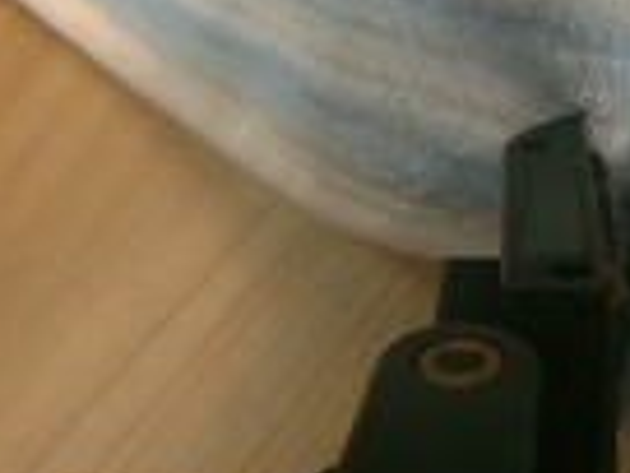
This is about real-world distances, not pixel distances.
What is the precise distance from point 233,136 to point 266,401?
0.044 m

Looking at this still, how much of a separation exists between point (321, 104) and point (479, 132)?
0.097 feet

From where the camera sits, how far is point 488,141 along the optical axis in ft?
0.496

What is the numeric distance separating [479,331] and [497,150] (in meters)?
0.077

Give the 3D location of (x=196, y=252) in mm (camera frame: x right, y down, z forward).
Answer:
(-19, 2, 176)

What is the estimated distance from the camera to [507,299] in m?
0.081

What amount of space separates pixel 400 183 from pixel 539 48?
0.118ft

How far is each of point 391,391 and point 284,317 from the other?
98mm

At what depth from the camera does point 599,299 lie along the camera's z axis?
79 mm

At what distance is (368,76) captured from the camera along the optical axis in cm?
16.6

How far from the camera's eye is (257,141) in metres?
0.174

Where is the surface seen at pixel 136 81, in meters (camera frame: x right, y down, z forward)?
(-0.030, -0.027, 0.182)

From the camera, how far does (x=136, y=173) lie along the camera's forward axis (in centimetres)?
18.1

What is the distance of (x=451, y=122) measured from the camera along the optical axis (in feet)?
0.513

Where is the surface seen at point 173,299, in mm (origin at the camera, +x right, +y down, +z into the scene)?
(-22, 10, 175)

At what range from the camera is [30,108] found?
0.188 meters

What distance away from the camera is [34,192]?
18.5cm
